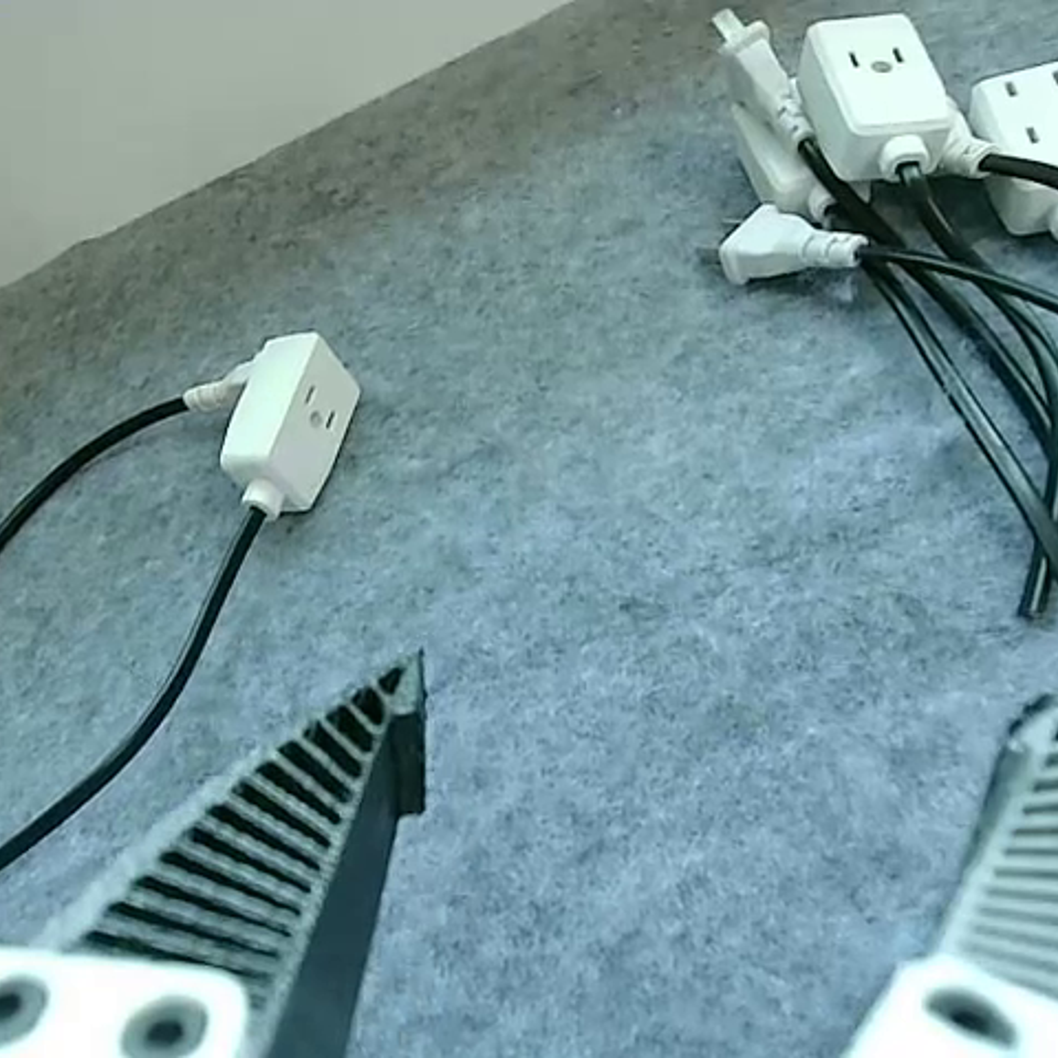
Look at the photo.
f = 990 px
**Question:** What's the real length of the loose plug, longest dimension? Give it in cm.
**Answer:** 4.0 cm

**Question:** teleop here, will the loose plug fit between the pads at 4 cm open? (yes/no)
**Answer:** Yes

